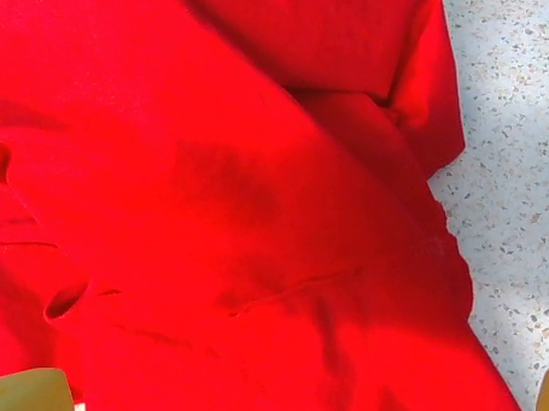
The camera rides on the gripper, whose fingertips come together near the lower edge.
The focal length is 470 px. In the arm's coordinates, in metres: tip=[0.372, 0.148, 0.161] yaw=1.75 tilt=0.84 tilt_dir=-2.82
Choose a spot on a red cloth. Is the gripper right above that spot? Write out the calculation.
Red cloth: at (261, 371)
Spot straight below the gripper: (343, 397)
Offset right in the picture ≈ -0.035 m
Offset up in the picture ≈ 0.010 m
Picture right, in the arm's axes = (cos(yaw), sin(yaw)) = (cos(1.75), sin(1.75)) = (-0.178, 0.984)
Picture up, in the arm's axes = (-sin(yaw), cos(yaw)) = (-0.984, -0.178)
Move = offset right × picture right + offset up × picture up = -0.035 × (-0.178, 0.984) + 0.010 × (-0.984, -0.178) = (-0.004, -0.036) m
Target = tip + move = (0.372, 0.148) + (-0.004, -0.036) = (0.368, 0.112) m
Distance to move = √((-0.004)² + (-0.036)²) = 0.036 m
Lined up (within 0.02 m)? 0.036 ≥ 0.02, so no
